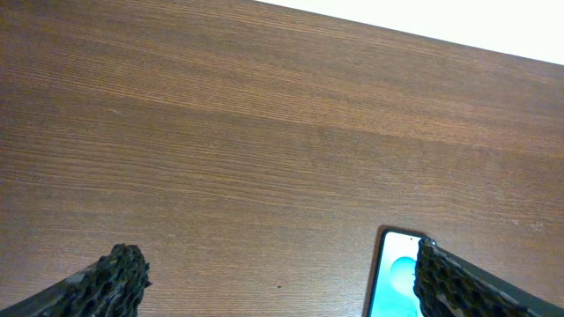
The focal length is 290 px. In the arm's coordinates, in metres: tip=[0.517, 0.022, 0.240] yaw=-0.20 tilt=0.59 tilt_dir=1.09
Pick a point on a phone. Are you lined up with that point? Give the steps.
Phone: pixel (394, 300)
Going straight down, the gripper lands at: (243, 209)
Offset right in the image ≈ 0.192 m
Offset up in the image ≈ -0.114 m
Image right, in the arm's axes = (cos(yaw), sin(yaw)) = (cos(-0.20), sin(-0.20)) = (0.980, -0.199)
Image up, in the arm's axes = (-sin(yaw), cos(yaw)) = (0.199, 0.980)
Move = offset right · image right + offset up · image up = 0.192 · (0.980, -0.199) + (-0.114) · (0.199, 0.980) = (0.165, -0.150) m
Goal = tip + move = (0.517, 0.022) + (0.165, -0.150) = (0.682, -0.128) m
Distance to move = √(0.165² + (-0.150)²) = 0.223 m
Lined up (within 0.02 m)? 0.223 ≥ 0.02, so no
